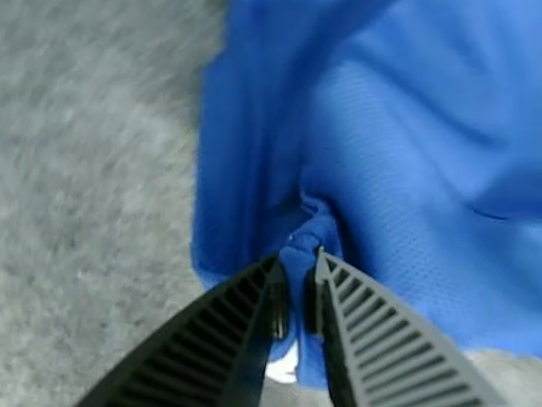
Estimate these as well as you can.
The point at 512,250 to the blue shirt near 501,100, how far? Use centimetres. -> 5.0cm
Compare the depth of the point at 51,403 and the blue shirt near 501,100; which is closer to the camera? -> the blue shirt near 501,100
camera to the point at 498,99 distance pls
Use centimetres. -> 17.6cm
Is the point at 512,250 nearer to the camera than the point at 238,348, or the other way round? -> the point at 238,348
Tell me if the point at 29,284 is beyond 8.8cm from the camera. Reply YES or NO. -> YES
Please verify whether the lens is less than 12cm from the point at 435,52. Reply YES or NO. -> NO
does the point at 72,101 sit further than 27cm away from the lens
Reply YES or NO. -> NO
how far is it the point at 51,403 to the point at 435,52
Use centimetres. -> 18.6cm
